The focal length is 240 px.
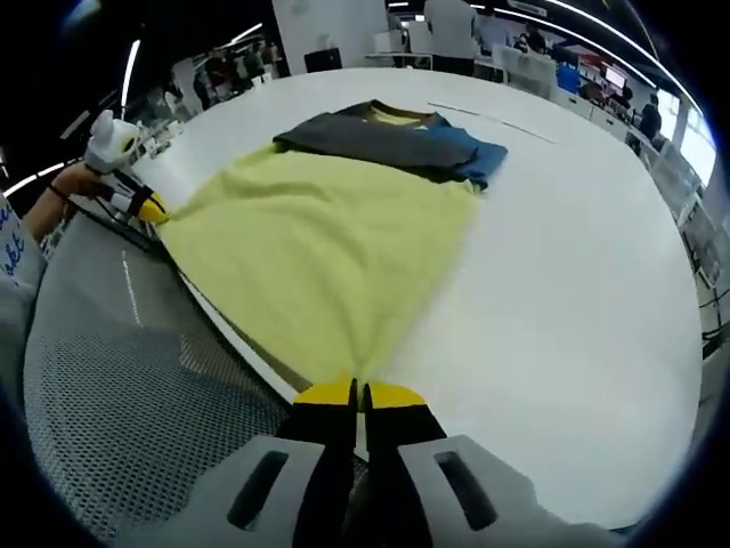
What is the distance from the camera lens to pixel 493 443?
10.7 cm

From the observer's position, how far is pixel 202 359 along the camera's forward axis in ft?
0.55

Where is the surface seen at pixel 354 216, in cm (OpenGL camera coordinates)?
(-0.7, 5.3, -21.6)

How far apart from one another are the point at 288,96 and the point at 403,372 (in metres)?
0.94

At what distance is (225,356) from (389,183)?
9.14 inches

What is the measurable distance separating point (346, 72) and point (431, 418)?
1.29 m

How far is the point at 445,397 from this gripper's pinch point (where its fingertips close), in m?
0.05

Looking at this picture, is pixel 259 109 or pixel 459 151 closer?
pixel 459 151

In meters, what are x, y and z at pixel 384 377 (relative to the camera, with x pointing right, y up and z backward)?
(0.015, -0.066, -0.146)

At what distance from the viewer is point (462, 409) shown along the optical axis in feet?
0.41

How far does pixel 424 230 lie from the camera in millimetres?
203

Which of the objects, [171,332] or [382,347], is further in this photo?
[171,332]

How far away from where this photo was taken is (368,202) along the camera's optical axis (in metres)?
0.23

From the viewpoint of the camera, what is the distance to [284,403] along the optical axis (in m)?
0.15

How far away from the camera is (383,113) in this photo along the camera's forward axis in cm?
38.7

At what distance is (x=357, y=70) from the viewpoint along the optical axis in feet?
2.86

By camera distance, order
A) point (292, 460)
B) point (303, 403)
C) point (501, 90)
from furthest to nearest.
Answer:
point (501, 90)
point (303, 403)
point (292, 460)

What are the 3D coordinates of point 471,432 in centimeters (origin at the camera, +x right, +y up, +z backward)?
(6.9, -9.8, -11.6)

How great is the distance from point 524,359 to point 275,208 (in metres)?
0.27

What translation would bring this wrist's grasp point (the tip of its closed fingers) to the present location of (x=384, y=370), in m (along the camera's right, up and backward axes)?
(0.004, -0.007, -0.020)

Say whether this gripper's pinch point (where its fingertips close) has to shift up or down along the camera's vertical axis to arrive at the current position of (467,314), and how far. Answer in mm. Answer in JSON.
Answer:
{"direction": "up", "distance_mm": 26}

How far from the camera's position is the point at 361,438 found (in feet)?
0.39

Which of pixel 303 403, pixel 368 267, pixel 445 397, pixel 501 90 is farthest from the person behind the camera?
pixel 501 90

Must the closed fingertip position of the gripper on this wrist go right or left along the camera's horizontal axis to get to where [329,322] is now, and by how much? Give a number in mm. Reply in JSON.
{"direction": "left", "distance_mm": 33}

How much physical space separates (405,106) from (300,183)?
365 millimetres

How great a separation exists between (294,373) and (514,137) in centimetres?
49.0
